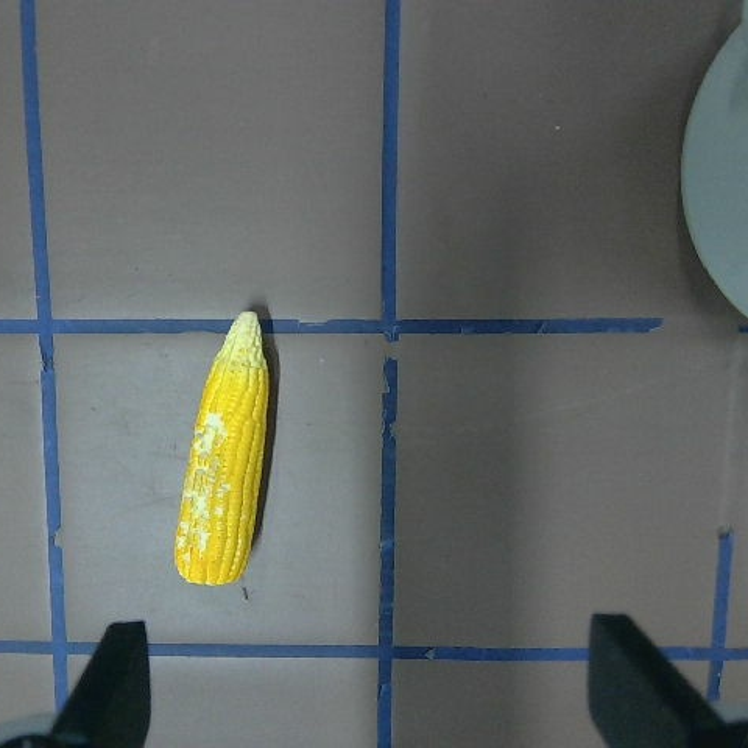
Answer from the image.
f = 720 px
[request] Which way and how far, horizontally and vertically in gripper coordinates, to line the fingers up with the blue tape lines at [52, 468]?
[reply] 0.197 m to the left, 0.048 m down
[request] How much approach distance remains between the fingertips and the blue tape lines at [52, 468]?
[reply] about 0.352 m
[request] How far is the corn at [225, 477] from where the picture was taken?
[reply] about 0.467 m
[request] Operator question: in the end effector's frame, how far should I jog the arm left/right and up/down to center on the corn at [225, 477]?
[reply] 0.067 m to the left, 0.042 m down
